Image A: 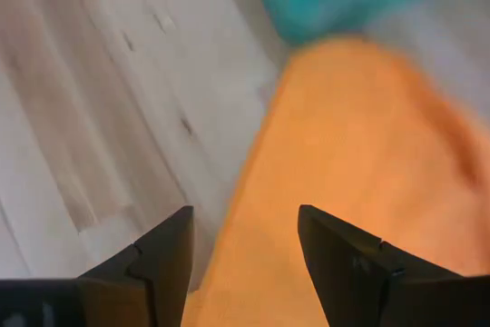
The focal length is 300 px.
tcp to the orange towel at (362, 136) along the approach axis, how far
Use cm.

~8.9 centimeters

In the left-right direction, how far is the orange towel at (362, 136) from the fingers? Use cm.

8.3 centimeters to the right

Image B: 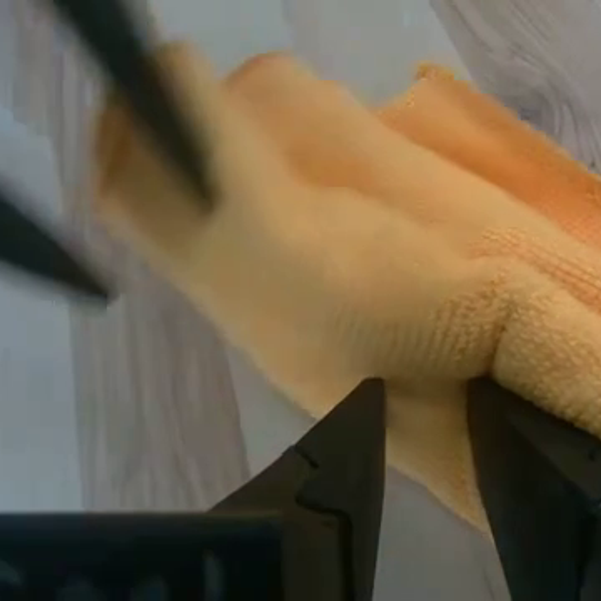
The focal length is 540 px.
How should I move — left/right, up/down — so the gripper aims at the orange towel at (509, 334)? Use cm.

1.1 centimeters to the right / 2.0 centimeters up

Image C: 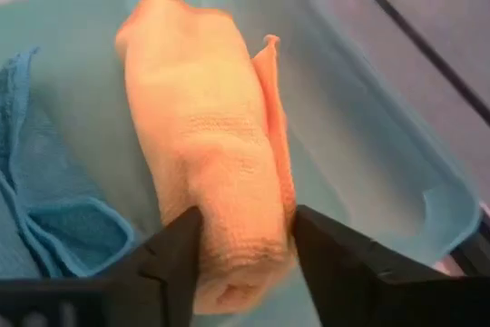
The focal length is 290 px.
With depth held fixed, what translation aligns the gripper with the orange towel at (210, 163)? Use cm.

1.4 centimeters to the left / 2.0 centimeters up

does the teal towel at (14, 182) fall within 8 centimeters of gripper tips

no

